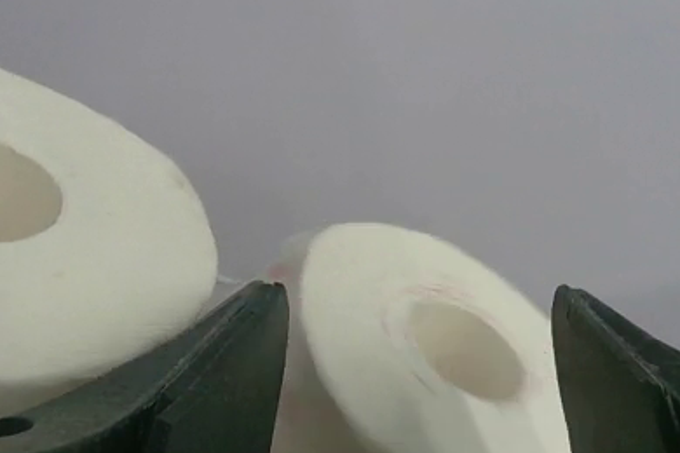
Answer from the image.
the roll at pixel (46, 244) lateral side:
left
